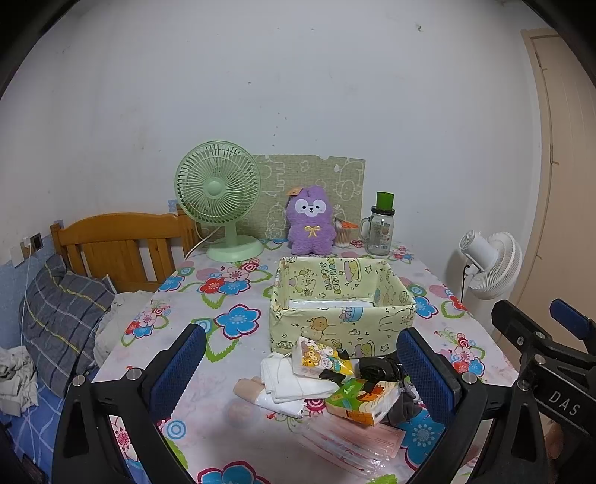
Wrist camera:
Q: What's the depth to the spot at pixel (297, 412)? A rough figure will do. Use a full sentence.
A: The camera sees the spot at pixel (297, 412) at a depth of 22 centimeters.
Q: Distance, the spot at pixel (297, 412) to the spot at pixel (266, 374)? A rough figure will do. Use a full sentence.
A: The spot at pixel (266, 374) lies at a distance from the spot at pixel (297, 412) of about 6 centimeters.
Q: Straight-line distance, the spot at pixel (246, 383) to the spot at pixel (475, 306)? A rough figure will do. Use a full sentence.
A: The spot at pixel (475, 306) lies at a distance from the spot at pixel (246, 383) of about 128 centimeters.
